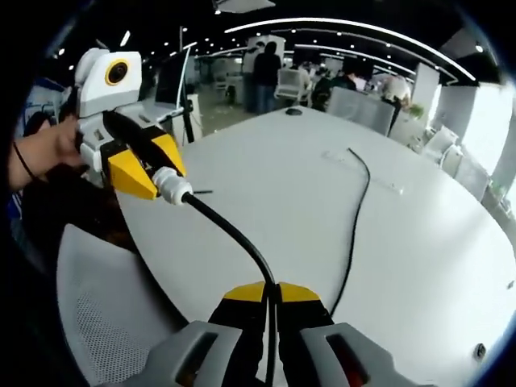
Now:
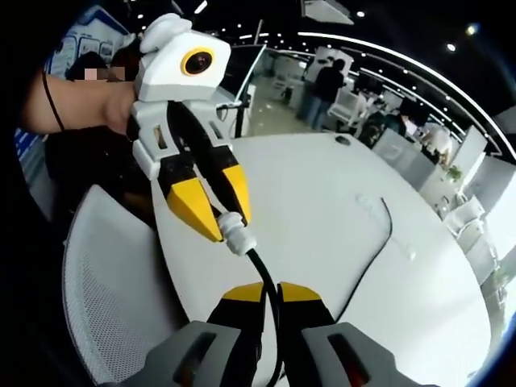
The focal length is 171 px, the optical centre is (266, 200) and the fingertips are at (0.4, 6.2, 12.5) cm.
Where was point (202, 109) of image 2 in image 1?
[131, 109]
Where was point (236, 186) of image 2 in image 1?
[166, 148]
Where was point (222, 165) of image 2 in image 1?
[150, 138]
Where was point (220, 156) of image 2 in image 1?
[149, 133]
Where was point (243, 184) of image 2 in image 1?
[172, 143]
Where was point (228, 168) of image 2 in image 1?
[156, 137]
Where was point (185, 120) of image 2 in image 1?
[119, 118]
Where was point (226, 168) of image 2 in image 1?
[154, 138]
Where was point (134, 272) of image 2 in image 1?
[126, 295]
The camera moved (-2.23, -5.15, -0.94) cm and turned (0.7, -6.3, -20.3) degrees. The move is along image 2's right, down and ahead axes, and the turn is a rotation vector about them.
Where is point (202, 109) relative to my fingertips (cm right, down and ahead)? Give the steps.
Match in image 1: (131, 109)
Lens distortion: too large to triangulate
Depth by eye ≈ 14.1 cm
Right of the camera ≈ -6.2 cm
Down from the camera ≈ -8.9 cm
Offset = (right, down, depth) - fingertips = (-6.2, -8.9, 14.1) - (0.4, 6.2, 12.5) = (-6.6, -15.1, 1.6) cm
Would closing now pinch that exact spot? no
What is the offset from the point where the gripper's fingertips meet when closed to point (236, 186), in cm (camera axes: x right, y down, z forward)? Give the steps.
Match in image 1: (166, 148)
Lens distortion: too large to triangulate
Depth by eye ≈ 13.2 cm
Right of the camera = (x - centre x) · depth / focal length = (236 - 266) · 13.2 / 171 = -2.3 cm
Down from the camera = (y - centre y) · depth / focal length = (186 - 200) · 13.2 / 171 = -1.1 cm
Offset = (right, down, depth) - fingertips = (-2.3, -1.1, 13.2) - (0.4, 6.2, 12.5) = (-2.7, -7.3, 0.7) cm
Would closing now pinch that exact spot? no
